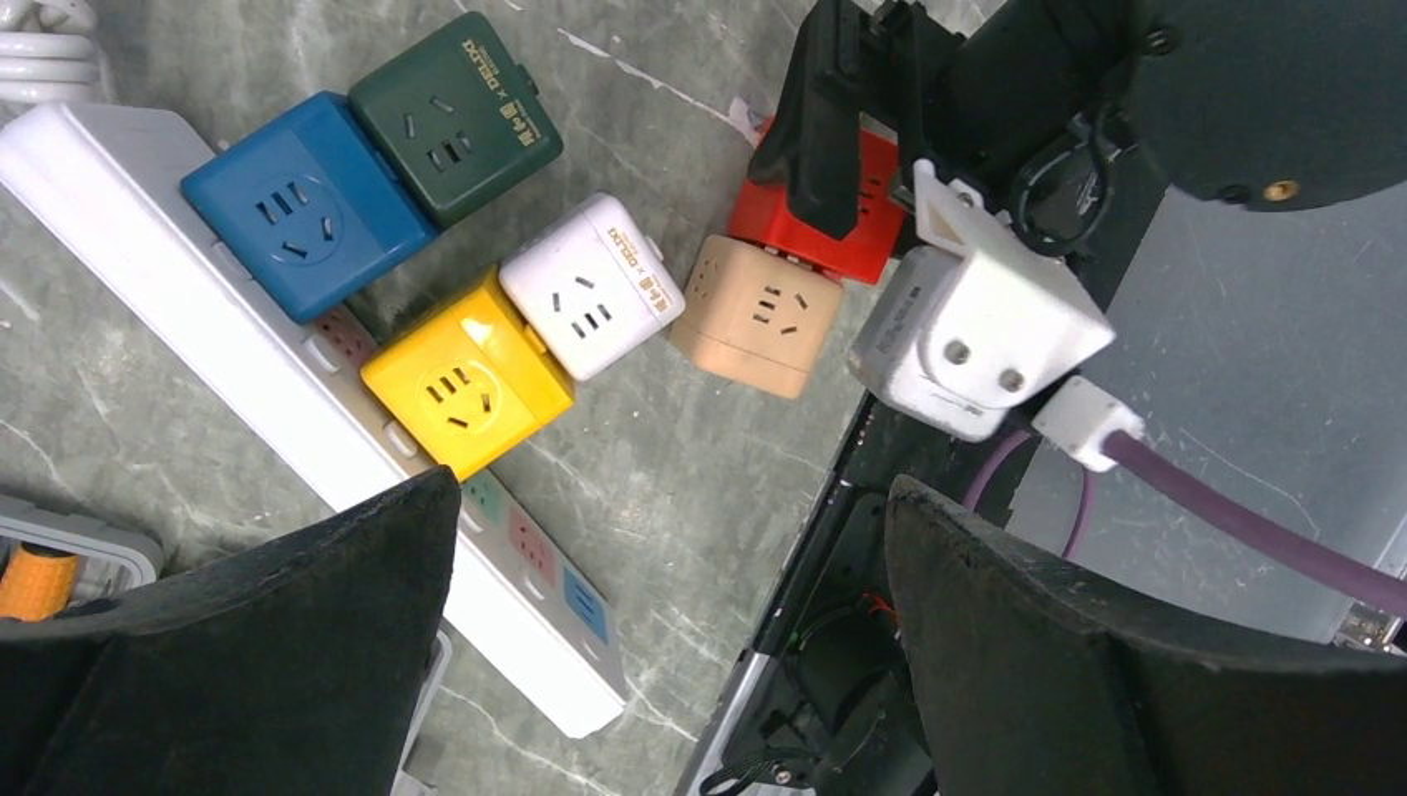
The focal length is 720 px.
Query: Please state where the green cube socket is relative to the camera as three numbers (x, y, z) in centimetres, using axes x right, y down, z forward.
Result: (-9.1, -10.5, 25.4)
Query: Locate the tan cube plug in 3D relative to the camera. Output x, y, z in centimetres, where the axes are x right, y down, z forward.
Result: (2.1, -3.1, 31.0)
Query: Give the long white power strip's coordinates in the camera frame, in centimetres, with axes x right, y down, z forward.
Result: (-18.1, -7.3, 21.1)
